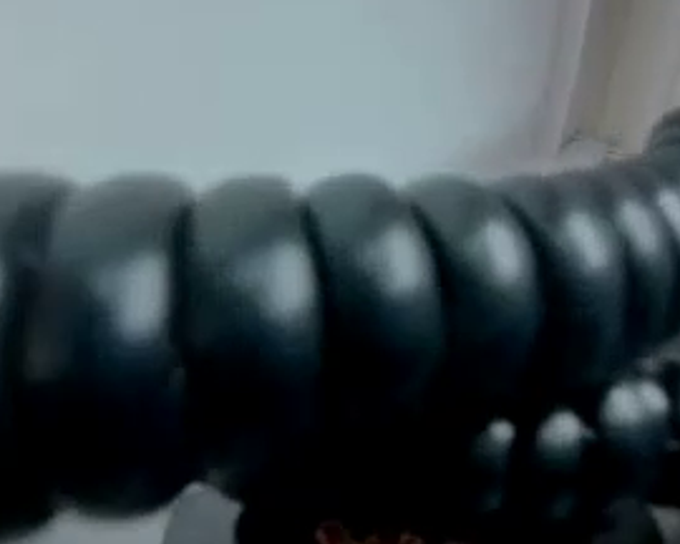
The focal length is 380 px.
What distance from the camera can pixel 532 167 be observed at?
4.851ft

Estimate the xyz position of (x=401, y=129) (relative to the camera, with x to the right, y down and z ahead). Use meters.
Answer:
(0.176, -0.415, 1.039)

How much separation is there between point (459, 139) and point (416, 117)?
9.71 inches

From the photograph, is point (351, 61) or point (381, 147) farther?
point (381, 147)

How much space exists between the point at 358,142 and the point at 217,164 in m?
0.386

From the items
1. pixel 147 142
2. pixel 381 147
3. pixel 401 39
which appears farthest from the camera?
pixel 381 147

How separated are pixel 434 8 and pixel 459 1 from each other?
97mm

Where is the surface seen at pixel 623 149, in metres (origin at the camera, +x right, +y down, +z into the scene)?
(1.361, -0.565, 1.464)

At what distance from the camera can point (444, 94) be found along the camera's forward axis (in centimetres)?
104.0

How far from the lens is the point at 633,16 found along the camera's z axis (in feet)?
3.500

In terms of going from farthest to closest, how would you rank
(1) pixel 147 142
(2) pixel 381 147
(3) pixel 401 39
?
(2) pixel 381 147 → (3) pixel 401 39 → (1) pixel 147 142

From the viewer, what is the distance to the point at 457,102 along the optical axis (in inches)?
42.81

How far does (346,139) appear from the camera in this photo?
3.143 feet

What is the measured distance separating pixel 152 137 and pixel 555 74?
55.96 inches

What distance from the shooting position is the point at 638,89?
1.241 metres

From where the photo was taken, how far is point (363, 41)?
2.634ft

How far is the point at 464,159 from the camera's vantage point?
4.219ft

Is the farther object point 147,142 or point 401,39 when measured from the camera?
point 401,39

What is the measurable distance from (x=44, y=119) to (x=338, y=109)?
0.637m

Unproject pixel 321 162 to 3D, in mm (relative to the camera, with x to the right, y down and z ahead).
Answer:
(-52, -285, 961)

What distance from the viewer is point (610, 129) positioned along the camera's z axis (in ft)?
4.802

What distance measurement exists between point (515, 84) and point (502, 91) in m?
0.073
